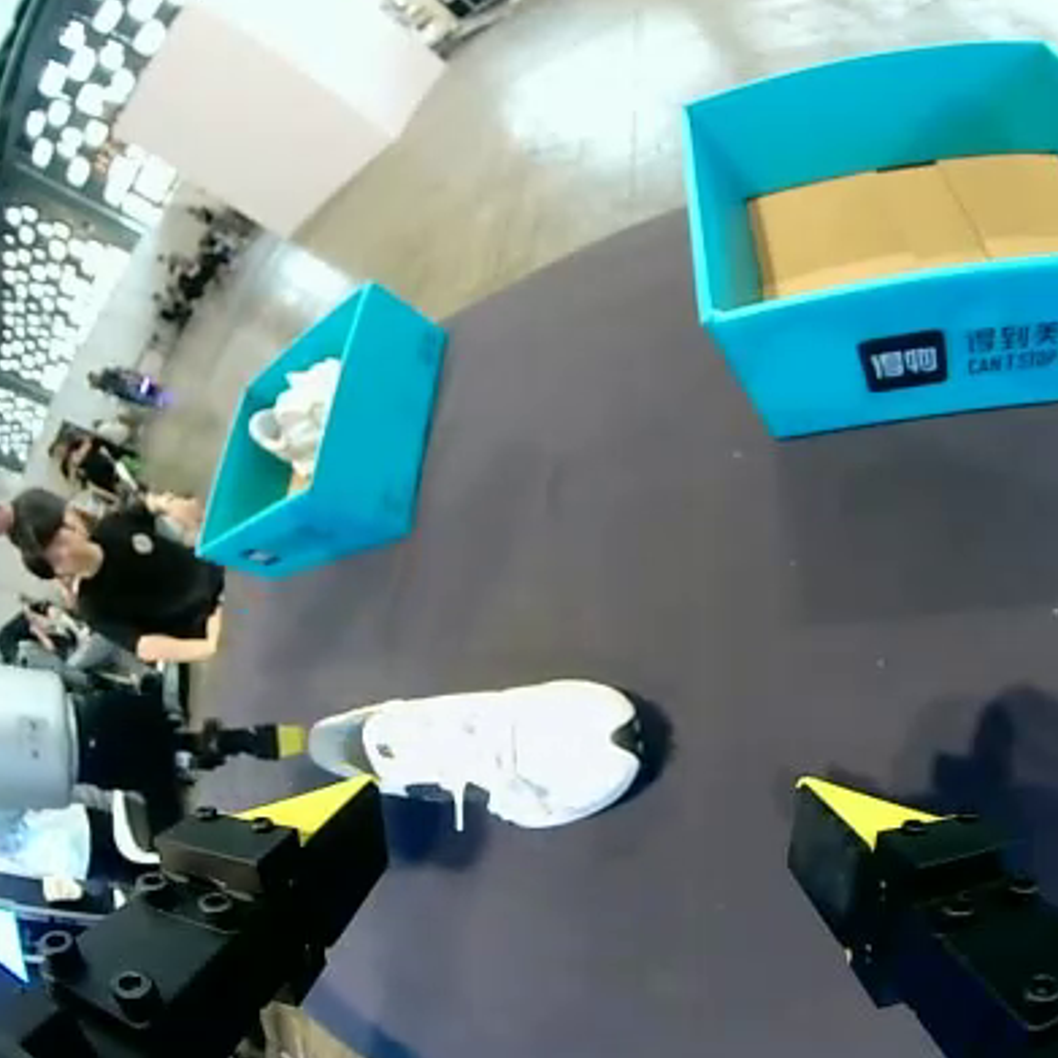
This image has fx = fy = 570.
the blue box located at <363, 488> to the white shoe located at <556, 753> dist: 14.5 inches
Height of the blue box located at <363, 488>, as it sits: 5.5 inches
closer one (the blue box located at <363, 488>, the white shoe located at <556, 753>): The white shoe
